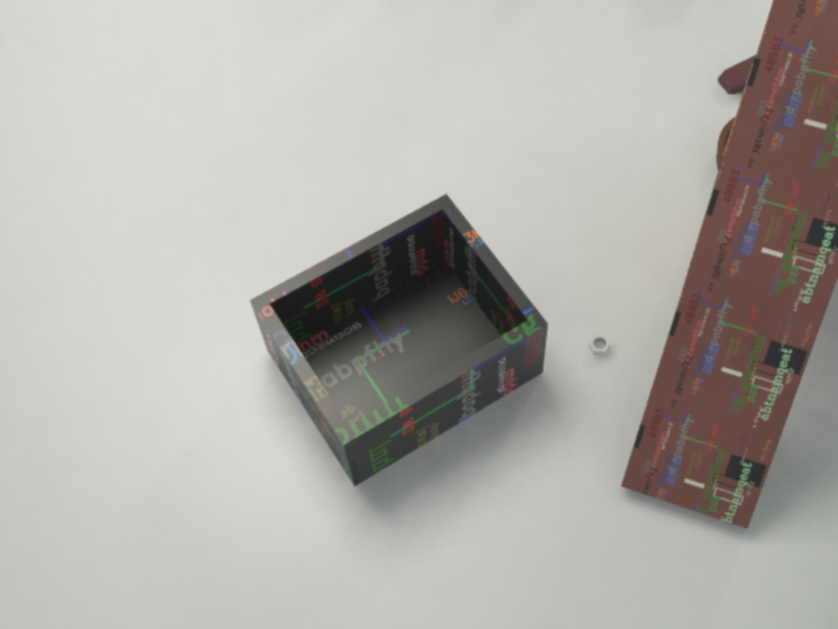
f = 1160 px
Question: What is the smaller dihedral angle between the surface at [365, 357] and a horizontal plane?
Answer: 0°

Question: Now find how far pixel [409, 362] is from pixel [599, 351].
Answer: 9.9 cm

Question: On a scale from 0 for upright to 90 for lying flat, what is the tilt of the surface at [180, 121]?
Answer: 90°

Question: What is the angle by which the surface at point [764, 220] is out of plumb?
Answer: 44°

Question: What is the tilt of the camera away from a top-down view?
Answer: 29°

